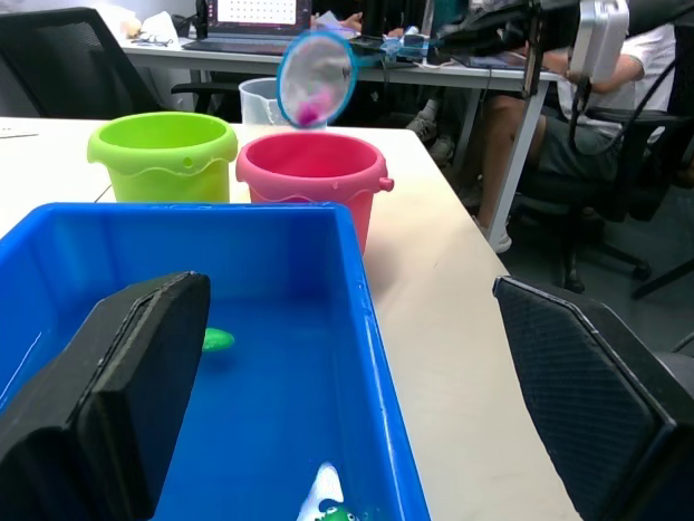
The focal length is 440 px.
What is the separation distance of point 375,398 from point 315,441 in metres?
0.074

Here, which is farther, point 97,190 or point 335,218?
point 97,190

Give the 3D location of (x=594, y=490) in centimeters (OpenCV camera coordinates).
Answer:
(3.7, 3.5, 6.6)

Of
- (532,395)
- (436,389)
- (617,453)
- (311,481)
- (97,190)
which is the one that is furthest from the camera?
(97,190)

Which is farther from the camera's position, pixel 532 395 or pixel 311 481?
pixel 311 481

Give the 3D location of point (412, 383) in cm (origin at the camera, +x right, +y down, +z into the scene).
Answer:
(4.1, 7.8, 27.7)

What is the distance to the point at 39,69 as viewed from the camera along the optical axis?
3.085ft

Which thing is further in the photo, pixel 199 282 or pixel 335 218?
pixel 335 218

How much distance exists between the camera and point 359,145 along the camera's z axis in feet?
1.274

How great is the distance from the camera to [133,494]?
6.2cm

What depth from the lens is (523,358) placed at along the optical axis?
0.086m

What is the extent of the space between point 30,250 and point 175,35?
4.383 feet

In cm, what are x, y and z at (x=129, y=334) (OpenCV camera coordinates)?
(-3.2, 1.1, 6.3)

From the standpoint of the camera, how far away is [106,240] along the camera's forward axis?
0.915 ft

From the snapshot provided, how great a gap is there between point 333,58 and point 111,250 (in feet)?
0.813

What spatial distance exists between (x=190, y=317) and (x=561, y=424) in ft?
0.225

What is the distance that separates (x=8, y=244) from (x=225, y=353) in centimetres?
13.2

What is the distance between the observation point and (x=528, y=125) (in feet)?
4.457

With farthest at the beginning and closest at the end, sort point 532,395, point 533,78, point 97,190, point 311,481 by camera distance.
point 97,190, point 533,78, point 311,481, point 532,395

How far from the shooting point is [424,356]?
300mm

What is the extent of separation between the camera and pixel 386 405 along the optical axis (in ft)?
0.527

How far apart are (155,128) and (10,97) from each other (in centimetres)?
77.0

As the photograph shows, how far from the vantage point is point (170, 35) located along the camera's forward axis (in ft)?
4.351
